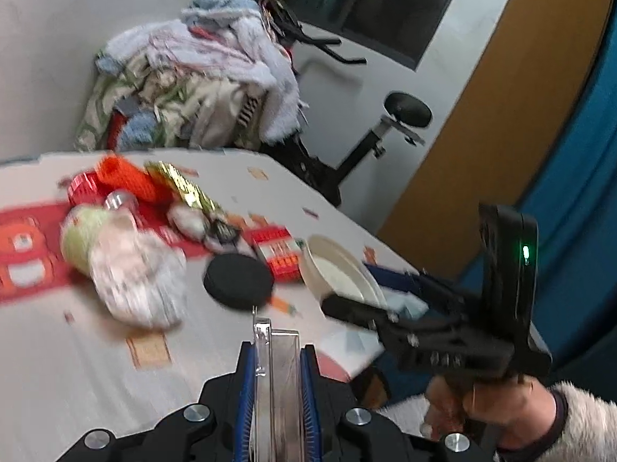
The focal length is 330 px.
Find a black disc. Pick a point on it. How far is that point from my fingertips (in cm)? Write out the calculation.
Where the fingertips would meet: pixel (274, 353), depth: about 13.1 cm
Black disc: pixel (238, 280), depth: about 40.5 cm
Ahead = object depth - fingertip depth = 40.5 - 13.1 = 27.4 cm
Right of the fingertips: about -4.6 cm
Down from the fingertips: about -1.9 cm
Straight-line distance = sqrt(ahead^2 + right^2 + down^2) = sqrt(27.4^2 + (-4.6)^2 + (-1.9)^2) = 27.8 cm
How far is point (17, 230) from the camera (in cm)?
33.3
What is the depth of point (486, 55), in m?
0.64
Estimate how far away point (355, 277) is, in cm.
28.5
